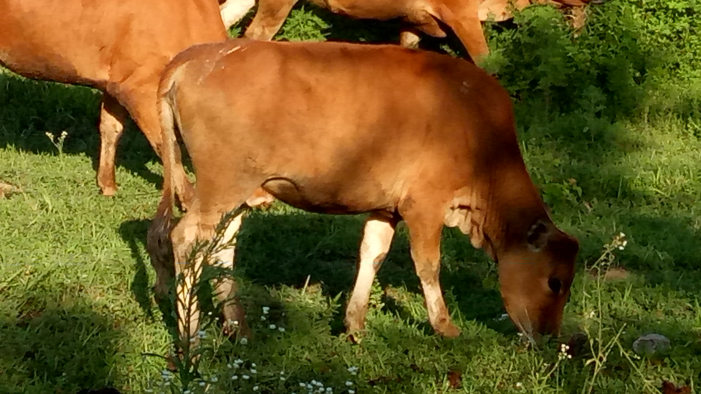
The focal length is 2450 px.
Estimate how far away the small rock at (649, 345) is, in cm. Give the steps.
Edges: (632, 347), (670, 341)
Real size ≈ 18.4 cm
Apparent size = √((670 - 632)² + (347 - 341)²) = 38 px
Distance from the camera = focal length × real size / apparent size = 2450 × 18.4 / 38 = 1186.3 cm
